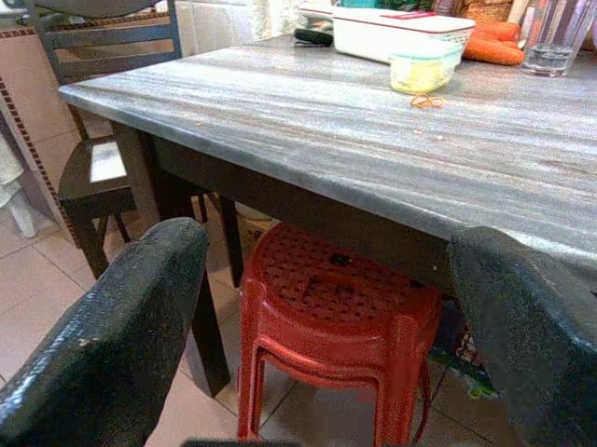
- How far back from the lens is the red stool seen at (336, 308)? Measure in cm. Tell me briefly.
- I'd estimate 50.3 cm.
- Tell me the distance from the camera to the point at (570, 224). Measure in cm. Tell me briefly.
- It's roughly 21.8 cm from the lens.
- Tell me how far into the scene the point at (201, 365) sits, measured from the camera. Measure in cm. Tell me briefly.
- Looks like 80.7 cm.
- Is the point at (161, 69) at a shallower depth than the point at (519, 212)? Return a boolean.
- false
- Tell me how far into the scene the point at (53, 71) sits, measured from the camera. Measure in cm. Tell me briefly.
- Close to 101.0 cm.
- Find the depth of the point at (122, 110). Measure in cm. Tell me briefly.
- Depth: 40.6 cm.
